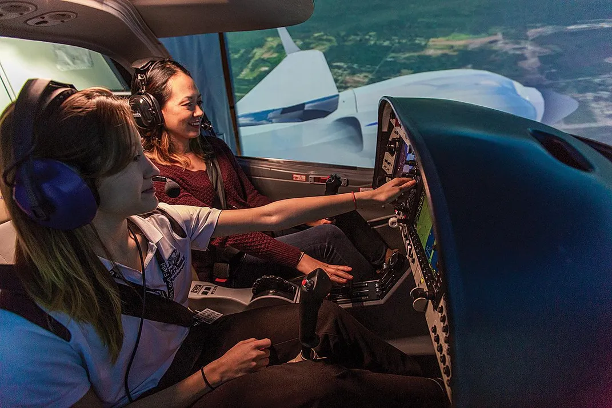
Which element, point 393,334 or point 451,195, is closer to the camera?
point 451,195

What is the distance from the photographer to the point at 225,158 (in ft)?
6.15

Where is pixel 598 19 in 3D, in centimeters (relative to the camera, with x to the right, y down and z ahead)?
(235, -149, 318)

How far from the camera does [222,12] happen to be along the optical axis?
163 cm

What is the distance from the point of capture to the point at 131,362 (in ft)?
2.84

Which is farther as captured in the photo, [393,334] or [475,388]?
[393,334]

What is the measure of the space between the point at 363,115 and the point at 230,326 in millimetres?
3946

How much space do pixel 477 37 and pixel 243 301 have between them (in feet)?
12.1

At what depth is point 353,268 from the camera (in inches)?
67.9

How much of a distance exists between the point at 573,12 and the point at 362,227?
9.65 ft

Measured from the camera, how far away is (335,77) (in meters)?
4.71

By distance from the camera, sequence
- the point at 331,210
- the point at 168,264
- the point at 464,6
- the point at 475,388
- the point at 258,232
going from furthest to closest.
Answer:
the point at 464,6 → the point at 258,232 → the point at 331,210 → the point at 168,264 → the point at 475,388

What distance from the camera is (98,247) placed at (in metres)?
0.85

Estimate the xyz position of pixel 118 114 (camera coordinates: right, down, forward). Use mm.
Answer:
(-368, -176, 775)

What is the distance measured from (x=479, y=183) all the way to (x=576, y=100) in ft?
12.4

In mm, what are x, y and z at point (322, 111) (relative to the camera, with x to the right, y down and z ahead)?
(193, -1118, 4762)

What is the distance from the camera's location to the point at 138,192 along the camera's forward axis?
83cm

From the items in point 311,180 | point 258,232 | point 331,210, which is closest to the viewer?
point 331,210

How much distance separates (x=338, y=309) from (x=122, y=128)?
0.76m

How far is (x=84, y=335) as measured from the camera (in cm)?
75

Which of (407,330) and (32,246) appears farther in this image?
(407,330)

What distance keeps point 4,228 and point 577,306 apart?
1178mm

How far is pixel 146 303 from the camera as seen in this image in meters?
0.91
